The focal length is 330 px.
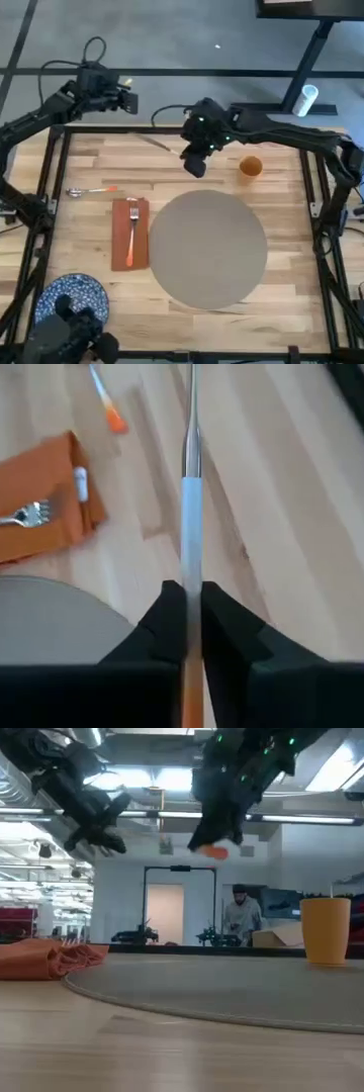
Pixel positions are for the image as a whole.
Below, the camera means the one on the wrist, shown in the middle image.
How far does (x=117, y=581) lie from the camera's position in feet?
0.98

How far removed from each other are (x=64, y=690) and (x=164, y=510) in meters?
0.29

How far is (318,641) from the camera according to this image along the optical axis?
270 millimetres

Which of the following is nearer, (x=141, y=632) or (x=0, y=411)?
(x=141, y=632)

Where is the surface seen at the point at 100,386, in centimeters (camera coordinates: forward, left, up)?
(37.2, 9.5, 18.5)

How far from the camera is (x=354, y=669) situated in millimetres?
37

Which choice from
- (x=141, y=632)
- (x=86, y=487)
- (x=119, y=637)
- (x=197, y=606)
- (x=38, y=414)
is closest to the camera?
(x=141, y=632)

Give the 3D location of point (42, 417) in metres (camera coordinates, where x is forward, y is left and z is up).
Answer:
(0.371, 0.165, 0.152)

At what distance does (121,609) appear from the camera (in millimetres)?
292

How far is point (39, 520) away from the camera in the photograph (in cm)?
31.0

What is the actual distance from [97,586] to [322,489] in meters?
0.23

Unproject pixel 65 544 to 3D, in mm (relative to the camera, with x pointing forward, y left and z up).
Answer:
(303, 111, 2)

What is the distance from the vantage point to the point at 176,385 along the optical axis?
0.36 metres

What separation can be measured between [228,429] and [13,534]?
0.24 m

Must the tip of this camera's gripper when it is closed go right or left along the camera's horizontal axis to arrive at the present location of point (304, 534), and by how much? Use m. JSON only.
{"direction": "right", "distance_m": 0.106}

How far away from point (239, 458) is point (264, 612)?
0.15 metres

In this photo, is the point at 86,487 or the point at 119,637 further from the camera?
the point at 86,487

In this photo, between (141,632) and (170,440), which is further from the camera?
(170,440)

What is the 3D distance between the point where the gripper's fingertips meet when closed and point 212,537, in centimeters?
19.8

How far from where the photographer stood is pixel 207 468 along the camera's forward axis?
1.075 feet

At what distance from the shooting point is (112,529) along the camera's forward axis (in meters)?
0.32

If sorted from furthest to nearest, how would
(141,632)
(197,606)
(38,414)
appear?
(38,414), (197,606), (141,632)

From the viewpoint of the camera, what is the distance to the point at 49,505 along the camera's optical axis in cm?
31.1

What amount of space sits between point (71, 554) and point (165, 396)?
0.20 meters

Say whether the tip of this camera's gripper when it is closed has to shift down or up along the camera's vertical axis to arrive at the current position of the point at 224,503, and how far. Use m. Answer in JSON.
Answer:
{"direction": "up", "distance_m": 0.058}

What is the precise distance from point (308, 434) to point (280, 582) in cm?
15.1

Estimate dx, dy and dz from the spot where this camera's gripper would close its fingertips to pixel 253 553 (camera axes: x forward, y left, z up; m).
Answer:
(0.187, -0.060, 0.011)
